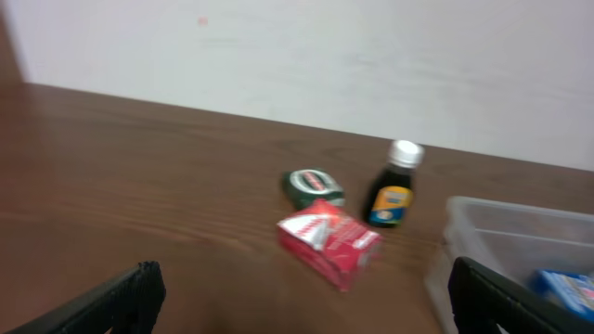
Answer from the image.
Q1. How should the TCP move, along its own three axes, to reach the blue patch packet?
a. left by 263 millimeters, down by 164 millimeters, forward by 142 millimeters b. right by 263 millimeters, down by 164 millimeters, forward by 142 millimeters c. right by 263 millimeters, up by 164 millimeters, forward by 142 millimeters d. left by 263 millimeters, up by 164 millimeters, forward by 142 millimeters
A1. b.

